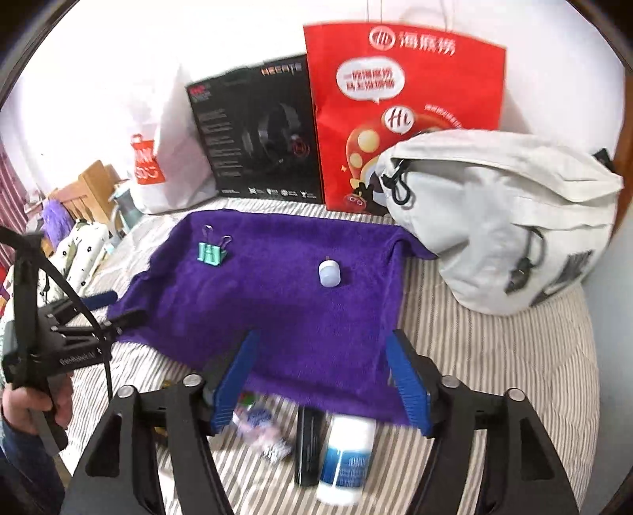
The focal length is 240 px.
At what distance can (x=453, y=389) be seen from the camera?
68 mm

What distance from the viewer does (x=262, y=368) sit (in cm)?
22.4

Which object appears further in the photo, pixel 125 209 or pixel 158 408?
pixel 125 209

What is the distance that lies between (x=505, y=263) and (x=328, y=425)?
21.6 cm

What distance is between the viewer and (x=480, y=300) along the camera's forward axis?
0.214 metres

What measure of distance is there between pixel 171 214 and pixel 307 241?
33.2 centimetres

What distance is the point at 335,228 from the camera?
11.78 inches

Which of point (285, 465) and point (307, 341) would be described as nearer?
point (285, 465)

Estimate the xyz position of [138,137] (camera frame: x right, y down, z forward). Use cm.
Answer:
(-31.2, -22.4, 28.1)

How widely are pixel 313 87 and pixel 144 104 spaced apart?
320mm

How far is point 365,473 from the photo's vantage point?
0.450 feet

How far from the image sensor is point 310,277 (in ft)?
0.948

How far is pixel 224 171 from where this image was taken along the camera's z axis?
1.260 feet

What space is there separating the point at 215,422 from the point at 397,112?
0.972ft

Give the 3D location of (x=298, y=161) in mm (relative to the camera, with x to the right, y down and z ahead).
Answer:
(-33, -158, 333)

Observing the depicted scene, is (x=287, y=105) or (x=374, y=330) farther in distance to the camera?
(x=287, y=105)

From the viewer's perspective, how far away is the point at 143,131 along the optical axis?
0.912 feet

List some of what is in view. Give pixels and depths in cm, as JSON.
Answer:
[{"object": "grey backpack", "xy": [503, 218], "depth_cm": 15.2}, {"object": "red paper bag", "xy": [403, 111], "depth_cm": 21.5}, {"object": "white shopping bag", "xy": [158, 166], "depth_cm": 32.0}, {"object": "mint green binder clip", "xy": [212, 250], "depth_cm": 31.2}, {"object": "purple towel", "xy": [276, 285], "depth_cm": 28.6}, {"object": "crinkled wrapper", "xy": [260, 429], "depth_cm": 16.3}]
